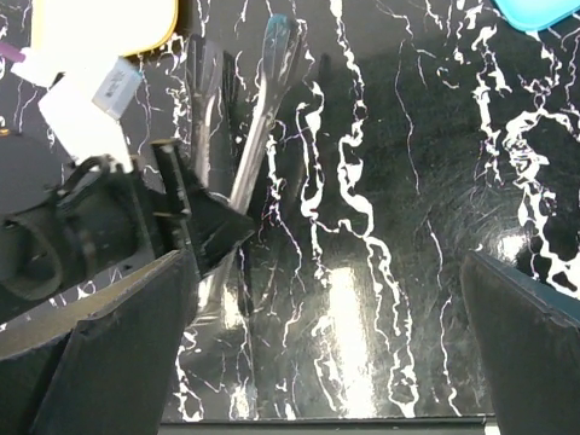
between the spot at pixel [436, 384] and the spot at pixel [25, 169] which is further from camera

The farther one is the spot at pixel [436, 384].

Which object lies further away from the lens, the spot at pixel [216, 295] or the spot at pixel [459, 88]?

The spot at pixel [216, 295] is deeper.

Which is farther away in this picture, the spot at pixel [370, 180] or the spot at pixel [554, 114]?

Probably the spot at pixel [370, 180].

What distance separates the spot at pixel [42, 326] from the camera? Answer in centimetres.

It's 9.4 cm away.

